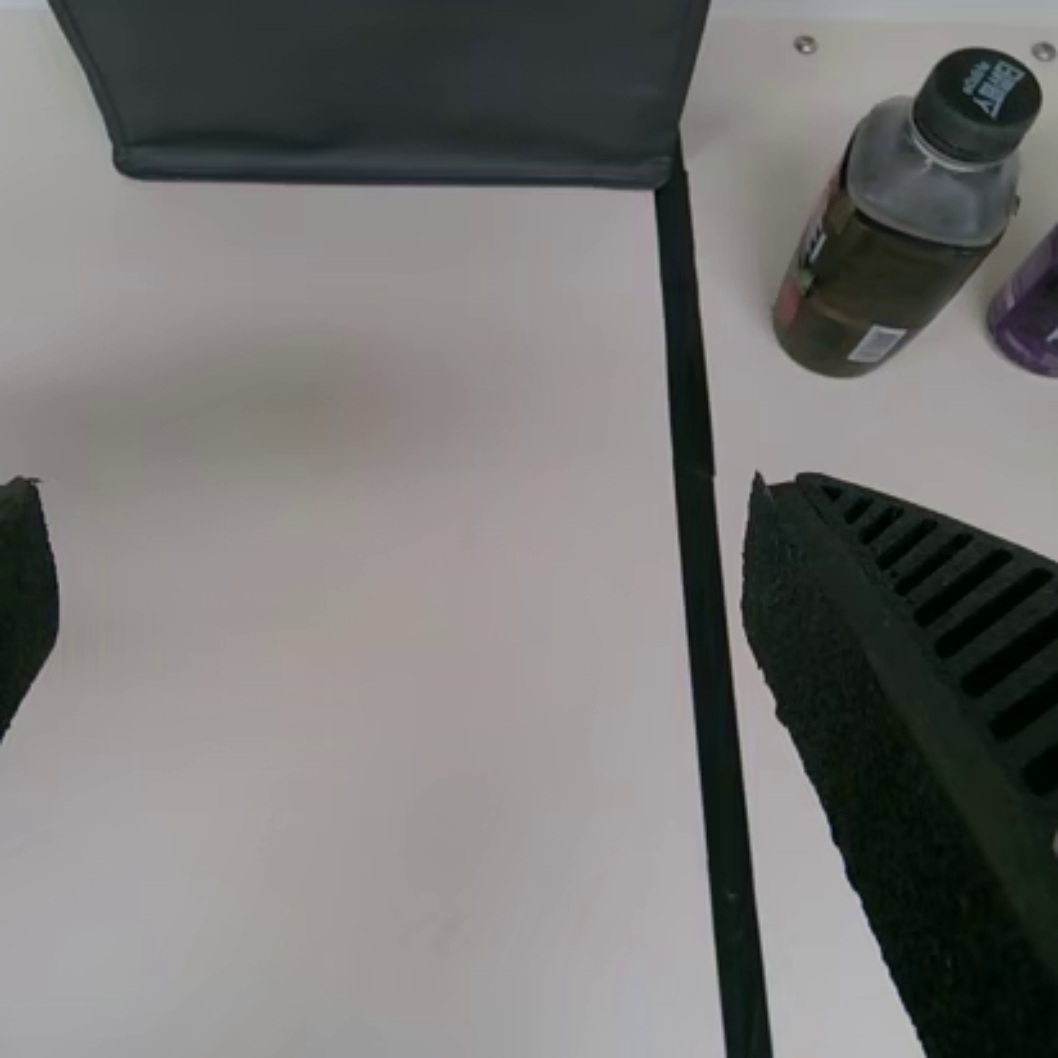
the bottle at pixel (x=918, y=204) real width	0.06 meters
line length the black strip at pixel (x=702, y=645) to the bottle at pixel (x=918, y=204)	0.20 meters
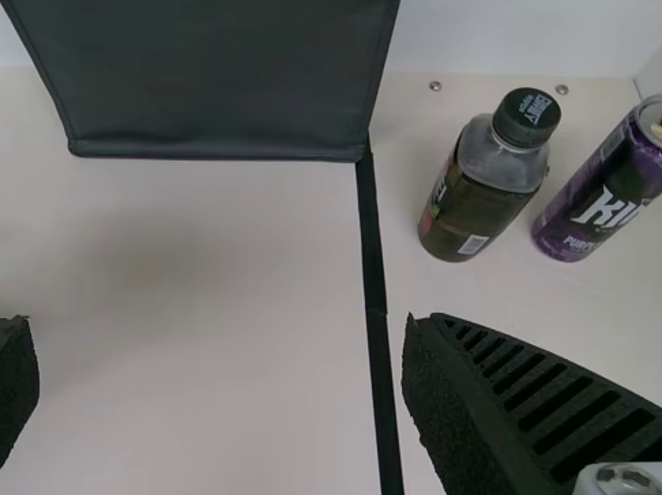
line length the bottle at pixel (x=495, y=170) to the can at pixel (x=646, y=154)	0.10 meters
